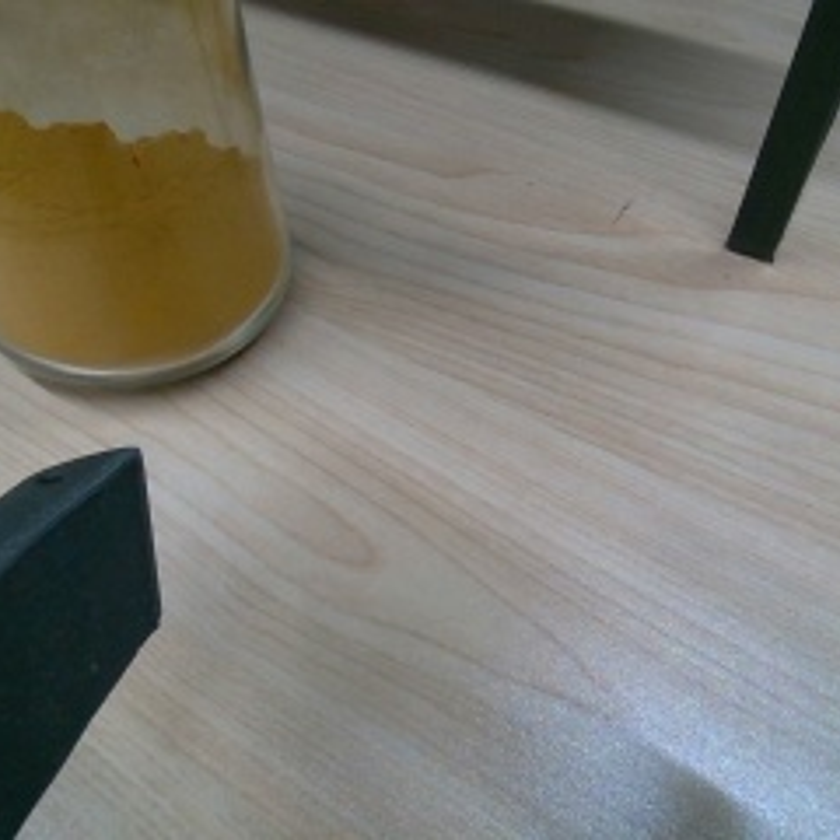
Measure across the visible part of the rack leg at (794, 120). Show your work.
Actual span ≈ 1.1 cm
Edges: (776, 113), (828, 133)
Span in the image = √((828 - 776)² + (133 - 113)²) = 56 px
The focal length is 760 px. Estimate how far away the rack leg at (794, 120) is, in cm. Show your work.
Distance = focal length · actual span / span in the image = 760 · 1.1 / 56 = 14.9 cm
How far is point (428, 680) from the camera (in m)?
0.105
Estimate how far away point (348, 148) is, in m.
0.190
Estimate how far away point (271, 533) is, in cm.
11.8
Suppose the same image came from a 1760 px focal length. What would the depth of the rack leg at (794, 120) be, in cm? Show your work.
Distance = focal length · actual span / span in the image = 1760 · 1.1 / 56 = 34.6 cm
